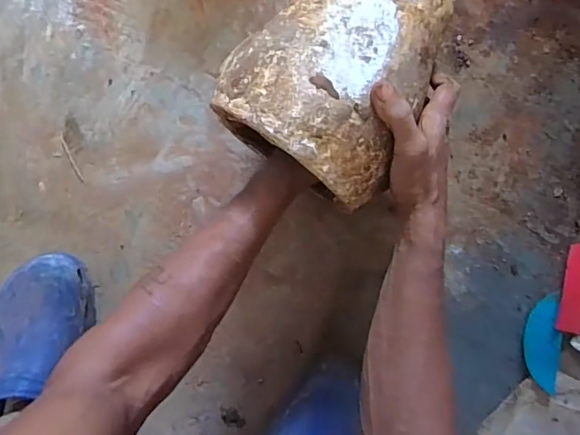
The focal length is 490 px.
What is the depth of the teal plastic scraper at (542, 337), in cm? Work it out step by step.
Endpoints: (555, 293), (548, 394)
Physical size: about 11.8 cm
Apparent size = sqrt((555 - 548)^2 + (394 - 293)^2) = 101 px
Depth = focal length * physical size / apparent size = 490 * 11.8 / 101 = 57.2 cm
